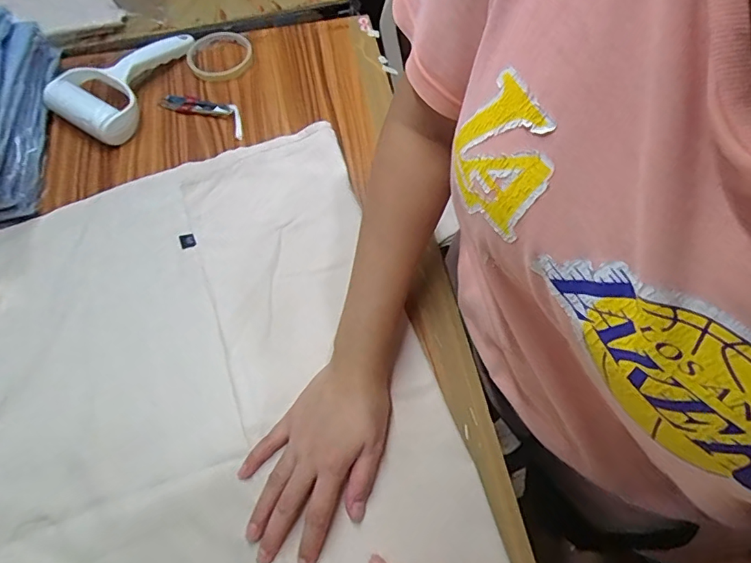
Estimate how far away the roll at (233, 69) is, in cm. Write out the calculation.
Edge pixels: (185, 56), (253, 56)
Physical span ≈ 9.3 cm
Apparent span = 253 − 185 = 68 px
Focal length ≈ 490 px
Depth = focal length × physical span ÷ apparent span = 490 × 9.3 ÷ 68 = 67.0 cm
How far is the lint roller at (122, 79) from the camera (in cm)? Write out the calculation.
Edge pixels: (184, 34), (110, 146)
Physical span ≈ 17.2 cm
Apparent span = √((184 − 110)² + (146 − 34)²) = 134 px
Depth = focal length × physical span ÷ apparent span = 490 × 17.2 ÷ 134 = 62.9 cm
